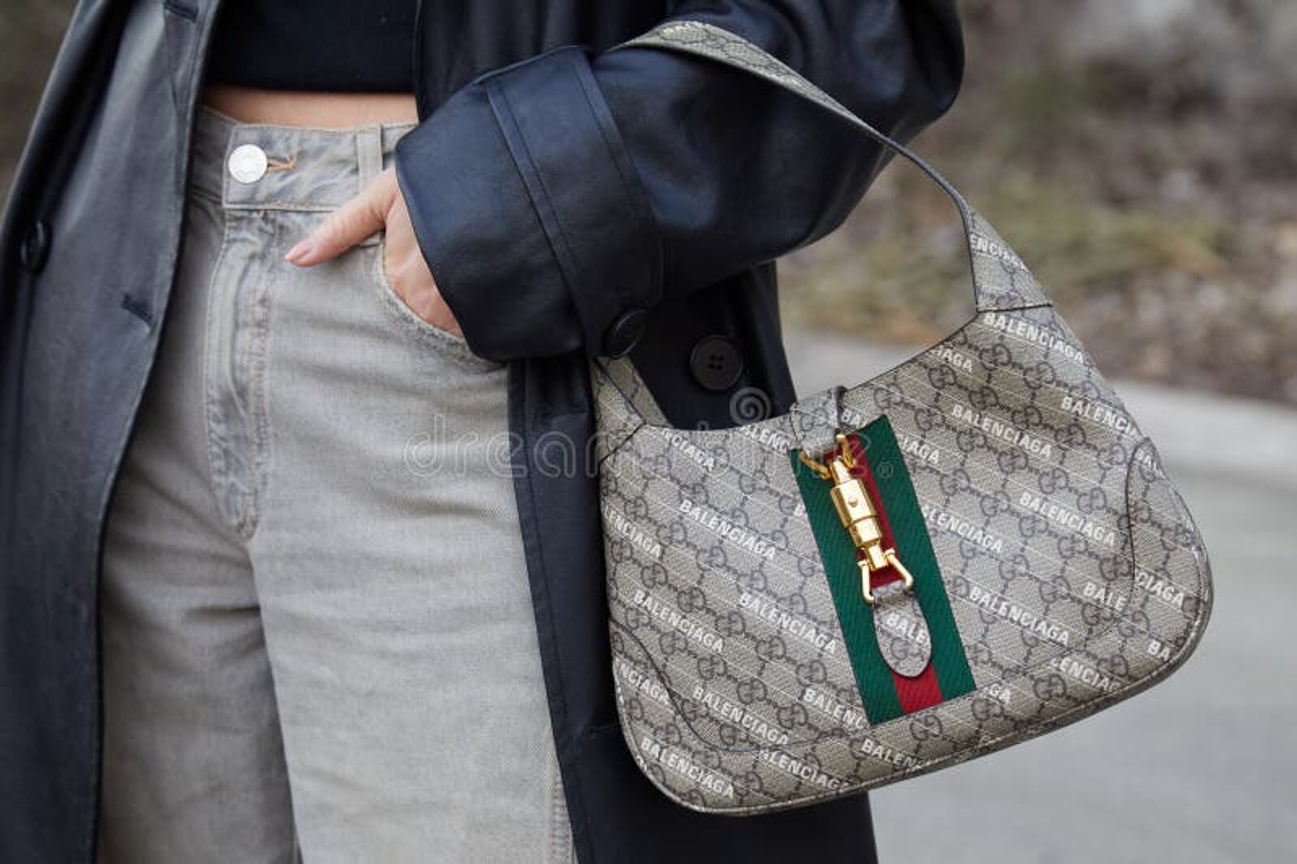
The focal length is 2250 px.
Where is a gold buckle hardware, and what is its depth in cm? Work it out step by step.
Position in the image: (858, 516)
Edges: (837, 435), (907, 590)
Size in the image = √((907 − 837)² + (590 − 435)²) = 170 px
True size ≈ 8.0 cm
Distance = focal length × true size ÷ size in the image = 2250 × 8.0 ÷ 170 = 105.9 cm
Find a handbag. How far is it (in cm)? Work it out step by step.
Position in the image: (889, 547)
Edges: (616, 663), (1148, 443)
Size in the image = √((1148 − 616)² + (663 − 443)²) = 576 px
True size ≈ 26.8 cm
Distance = focal length × true size ÷ size in the image = 2250 × 26.8 ÷ 576 = 104.7 cm
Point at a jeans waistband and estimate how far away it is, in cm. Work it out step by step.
Position in the image: (289, 161)
Edges: (193, 162), (393, 158)
Size in the image = √((393 − 193)² + (162 − 158)²) = 200 px
True size ≈ 10.0 cm
Distance = focal length × true size ÷ size in the image = 2250 × 10.0 ÷ 200 = 112.5 cm
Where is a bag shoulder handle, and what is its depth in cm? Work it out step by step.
Position in the image: (759, 62)
Edges: (675, 20), (1048, 299)
Size in the image = √((1048 − 675)² + (299 − 20)²) = 466 px
True size ≈ 21.5 cm
Distance = focal length × true size ÷ size in the image = 2250 × 21.5 ÷ 466 = 103.8 cm
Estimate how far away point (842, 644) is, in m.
1.052
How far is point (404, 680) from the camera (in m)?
1.130
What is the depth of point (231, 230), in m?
1.156
